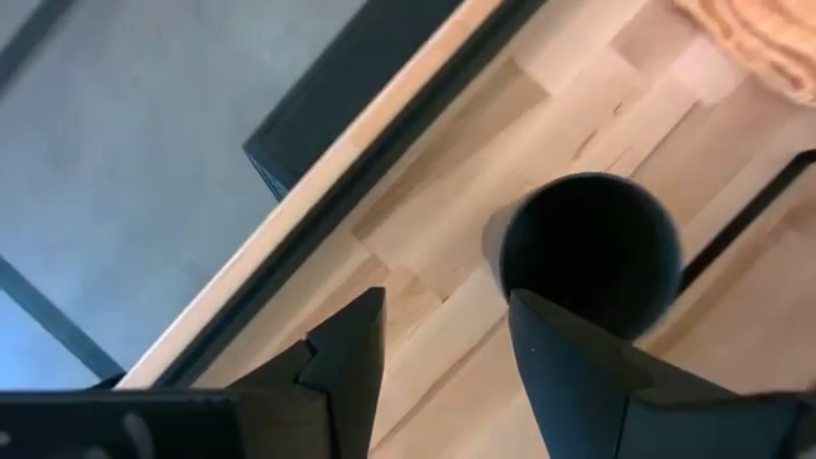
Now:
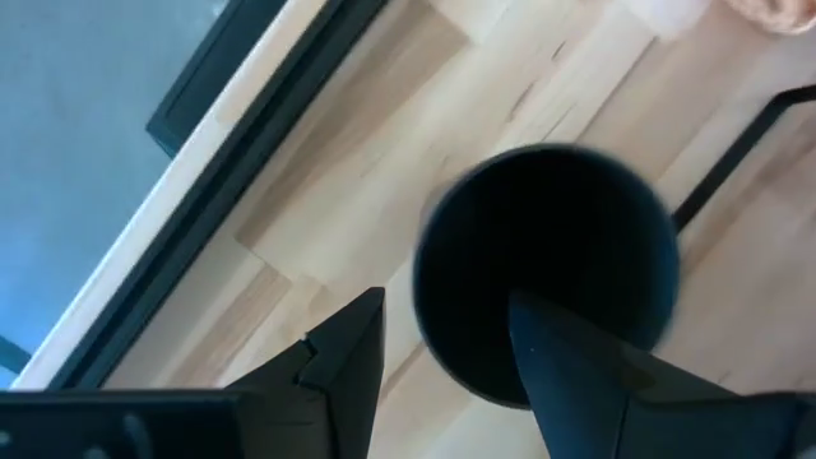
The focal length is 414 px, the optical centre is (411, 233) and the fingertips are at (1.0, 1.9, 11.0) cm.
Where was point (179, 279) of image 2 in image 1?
[302, 263]
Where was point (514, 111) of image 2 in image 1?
[580, 151]
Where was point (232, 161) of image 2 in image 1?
[360, 174]
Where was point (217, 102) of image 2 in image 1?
[353, 130]
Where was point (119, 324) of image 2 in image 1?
[249, 299]
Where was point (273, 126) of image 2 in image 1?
[392, 151]
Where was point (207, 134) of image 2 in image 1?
[342, 153]
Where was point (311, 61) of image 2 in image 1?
[428, 104]
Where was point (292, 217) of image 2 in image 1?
[398, 219]
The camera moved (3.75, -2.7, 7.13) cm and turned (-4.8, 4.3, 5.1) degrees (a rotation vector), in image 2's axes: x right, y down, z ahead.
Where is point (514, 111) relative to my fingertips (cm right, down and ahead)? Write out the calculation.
In image 1: (580, 151)
Lens distortion: small
With the camera's turn undone = (580, 151) rotated by (4.8, -4.3, -5.1) degrees = (539, 104)
Shift in x = 539 − 514 = 25 px
Pixels from centre = 539 − 411 = 128 px
Depth = (focal length × move right − pixels from centre × move ahead) ÷ shift = (414 × 3.75 − 128 × 7.13) ÷ 25 = (1552.5 − 912.64) ÷ 25 = 639.86 ÷ 25 = 25.6 cm
Right of the camera = (x − centre x) × depth ÷ focal length = (514 − 411) × 25.6 ÷ 414 = 6.4 cm
Down from the camera = (y − centre y) × depth ÷ focal length = (111 − 233) × 25.6 ÷ 414 = -7.5 cm
Offset = (right, down, depth) − fingertips = (6.4, -7.5, 25.6) − (1.0, 1.9, 11.0) = (5.4, -9.4, 14.6) cm
Between the fingers? no
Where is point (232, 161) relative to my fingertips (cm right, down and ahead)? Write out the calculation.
In image 1: (360, 174)
Lens distortion: small
With the camera's turn undone = (360, 174) rotated by (4.8, -4.3, -5.1) degrees = (320, 143)
Shift in x = 320 − 232 = 88 px
Pixels from centre = 320 − 411 = -91 px
Depth = (focal length × move right − pixels from centre × move ahead) ÷ shift = (414 × 3.75 − (-91) × 7.13) ÷ 88 = (1552.5 − (-648.83)) ÷ 88 = 2201.33 ÷ 88 = 25.0 cm
Right of the camera = (x − centre x) × depth ÷ focal length = (232 − 411) × 25.0 ÷ 414 = -10.8 cm
Down from the camera = (y − centre y) × depth ÷ focal length = (161 − 233) × 25.0 ÷ 414 = -4.3 cm
Offset = (right, down, depth) − fingertips = (-10.8, -4.3, 25.0) − (1.0, 1.9, 11.0) = (-11.8, -6.2, 14.0) cm
Between the fingers? no
